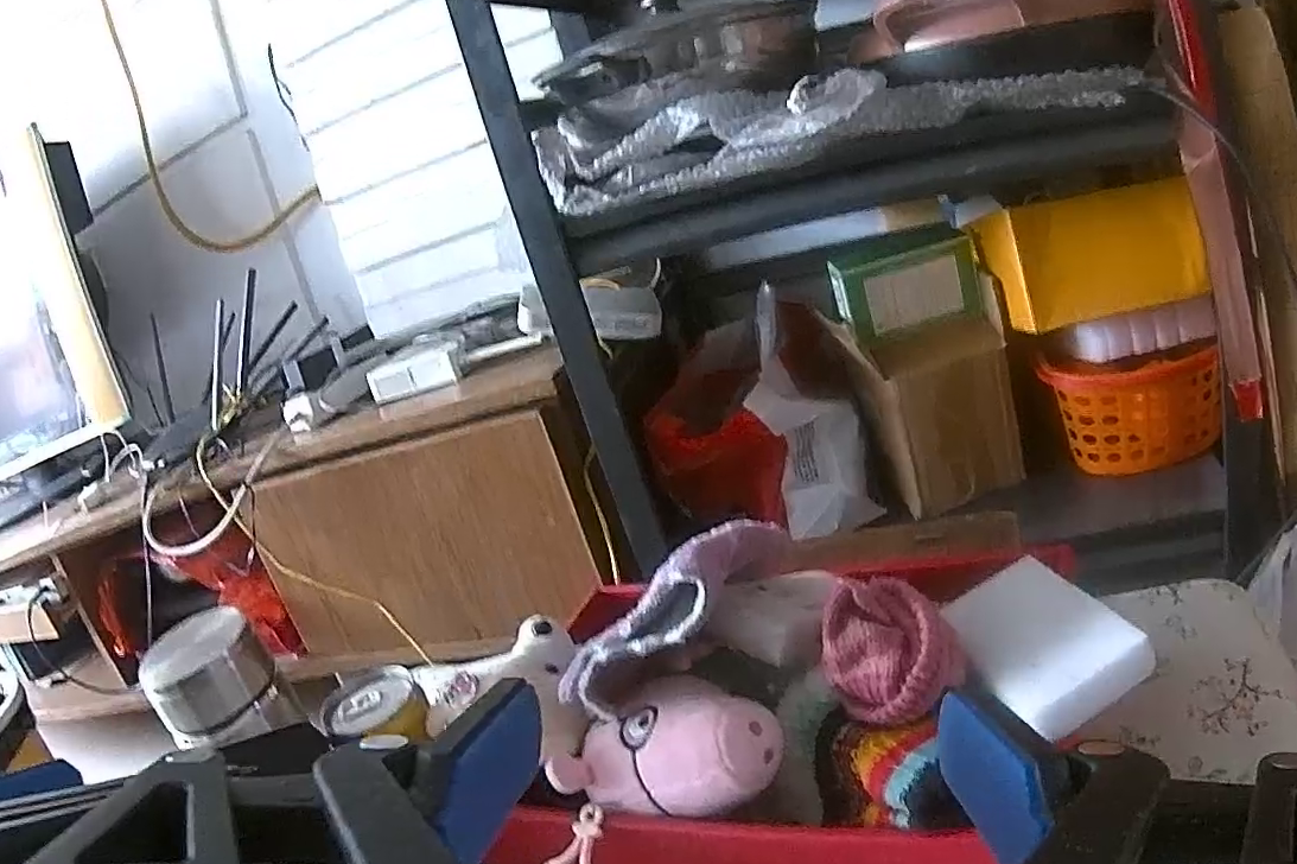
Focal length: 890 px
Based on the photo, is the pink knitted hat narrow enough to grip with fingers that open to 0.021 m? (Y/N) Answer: N
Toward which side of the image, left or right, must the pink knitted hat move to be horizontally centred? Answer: left
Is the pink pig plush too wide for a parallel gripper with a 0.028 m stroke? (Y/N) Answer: Y
